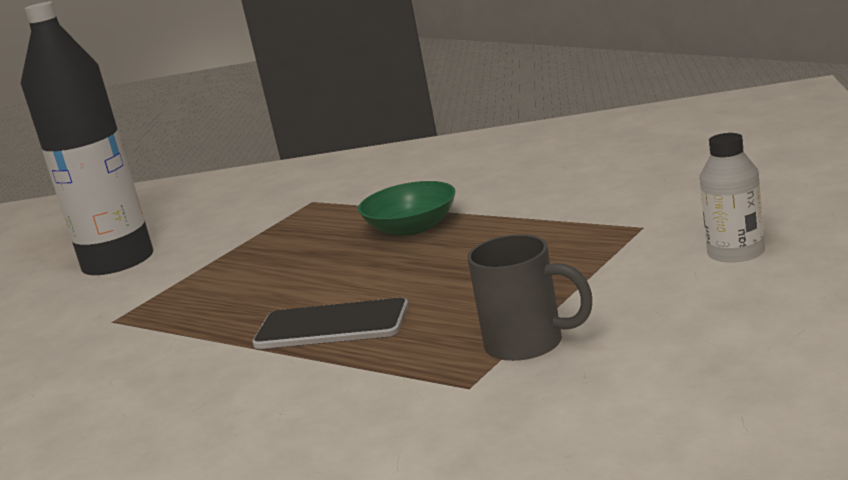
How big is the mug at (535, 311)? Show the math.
Physical span ≈ 10.5 cm
Opposite edges: (521, 234), (544, 353)
Span in pixels = sqrt((544 - 521)^2 + (353 - 234)^2) = 121 px
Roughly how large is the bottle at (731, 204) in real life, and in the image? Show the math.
Physical span ≈ 12.0 cm
Opposite edges: (725, 133), (736, 261)
Span in pixels = sqrt((736 - 725)^2 + (261 - 133)^2) = 128 px
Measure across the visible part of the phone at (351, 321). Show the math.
Physical span ≈ 14.4 cm
Opposite edges: (258, 331), (404, 316)
Span in pixels = sqrt((404 - 258)^2 + (331 - 316)^2) = 147 px
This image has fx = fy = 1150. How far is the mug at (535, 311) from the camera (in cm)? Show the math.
Depth = focal length * physical span / span in pixels = 1150 * 10.5 / 121 = 99.8 cm
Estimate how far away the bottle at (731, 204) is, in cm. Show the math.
Depth = focal length * physical span / span in pixels = 1150 * 12.0 / 128 = 107.8 cm
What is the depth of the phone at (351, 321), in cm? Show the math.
Depth = focal length * physical span / span in pixels = 1150 * 14.4 / 147 = 112.7 cm
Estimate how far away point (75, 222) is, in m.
1.332
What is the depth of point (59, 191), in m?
1.325
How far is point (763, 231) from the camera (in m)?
1.078
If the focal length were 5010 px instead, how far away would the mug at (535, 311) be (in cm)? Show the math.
Depth = focal length * physical span / span in pixels = 5010 * 10.5 / 121 = 434.8 cm
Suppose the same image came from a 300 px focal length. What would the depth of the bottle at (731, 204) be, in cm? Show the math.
Depth = focal length * physical span / span in pixels = 300 * 12.0 / 128 = 28.1 cm
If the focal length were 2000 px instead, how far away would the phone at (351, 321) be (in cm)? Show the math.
Depth = focal length * physical span / span in pixels = 2000 * 14.4 / 147 = 195.9 cm
